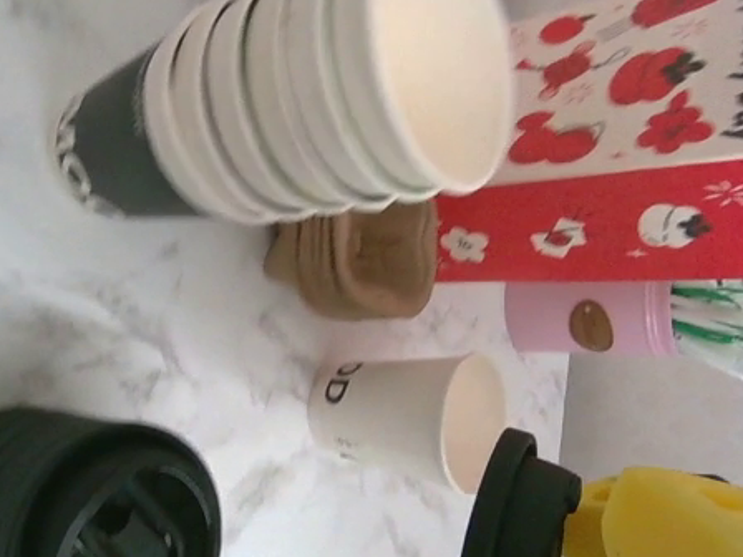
Q1. To get the tool pointing straight at the cream-white cup at x=420, y=22, which way do I go and by how much?
A1. 40 millimeters to the right and 48 millimeters up

Q2. What forward advance puts the fingertips level with the cream-white cup at x=420, y=22?
A2. 142 millimeters

